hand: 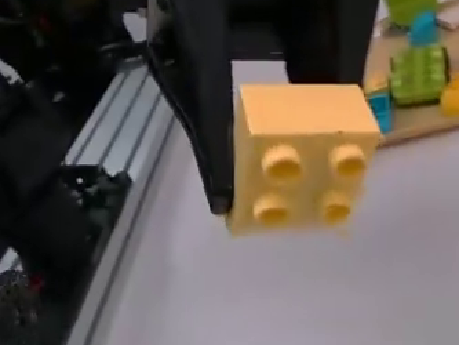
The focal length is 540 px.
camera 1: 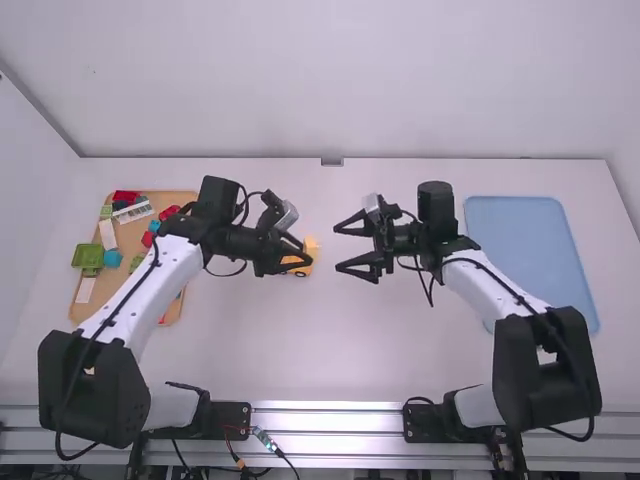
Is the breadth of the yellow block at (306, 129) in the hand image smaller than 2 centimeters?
no

